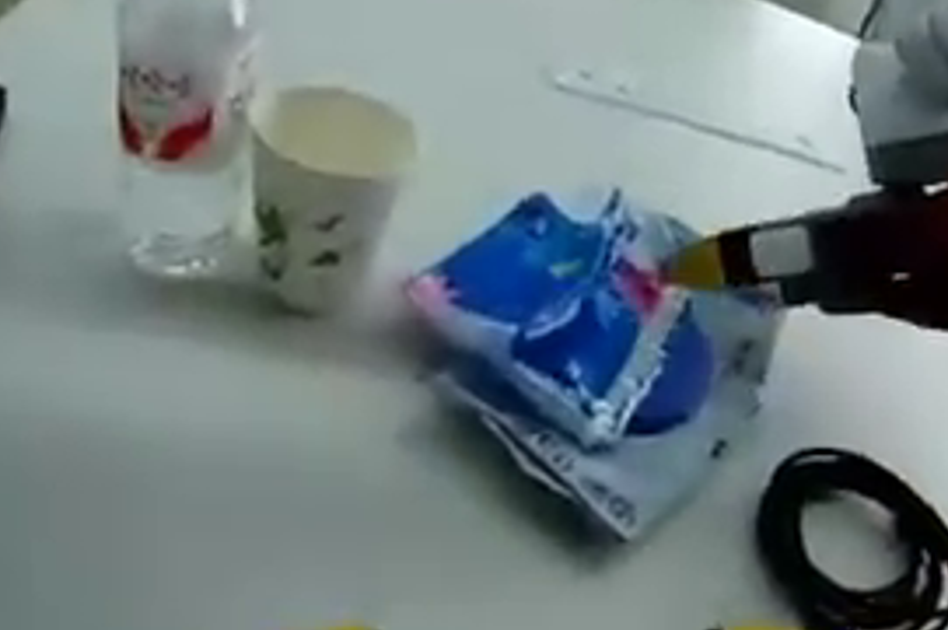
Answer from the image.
What's the biggest dimension of the white paper cup? [metres] A rough figure will do.
Answer: 0.10m
distance camera the small blue tissue pack
[metres] A rough figure will do.
Answer: 0.32m
